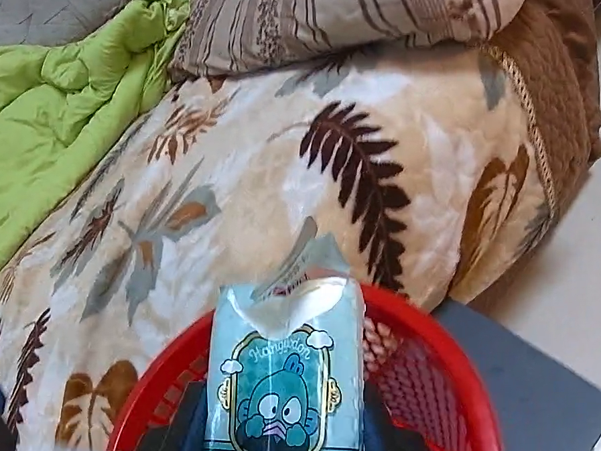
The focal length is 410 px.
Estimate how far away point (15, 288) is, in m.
0.48
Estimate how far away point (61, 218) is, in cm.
58.5
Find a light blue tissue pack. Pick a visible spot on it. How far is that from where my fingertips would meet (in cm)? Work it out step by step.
Where the fingertips would meet: pixel (281, 400), depth ≈ 12.9 cm
Light blue tissue pack: pixel (283, 439), depth ≈ 9.7 cm
Forward = object depth - fingertip depth = 9.7 - 12.9 = -3.2 cm
Right of the fingertips ≈ 0.0 cm
Down from the fingertips ≈ 0.1 cm
Straight-line distance = √(forward² + right² + down²) = √((-3.2)² + 0.0² + 0.1²) = 3.2 cm
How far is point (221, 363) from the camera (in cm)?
11.2
